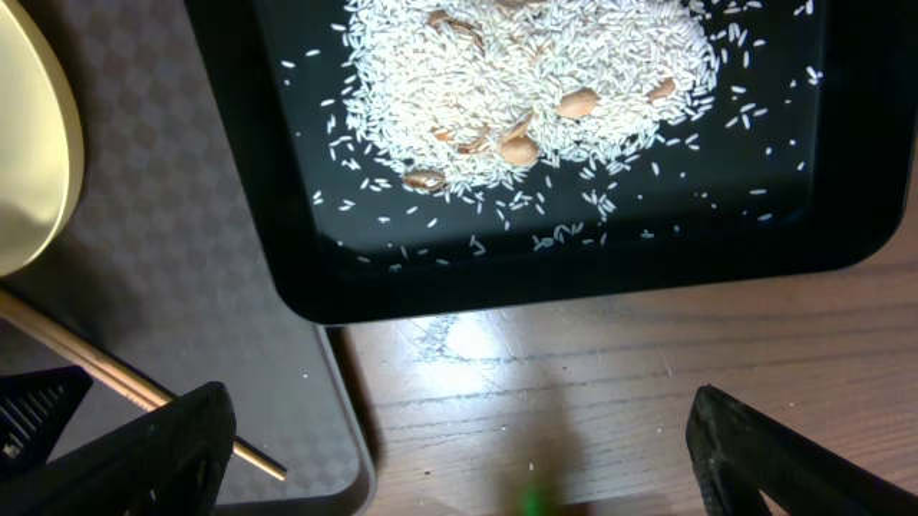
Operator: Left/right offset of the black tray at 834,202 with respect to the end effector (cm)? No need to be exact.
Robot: right by 17
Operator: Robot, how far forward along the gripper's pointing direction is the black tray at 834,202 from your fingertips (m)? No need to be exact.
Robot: 0.13
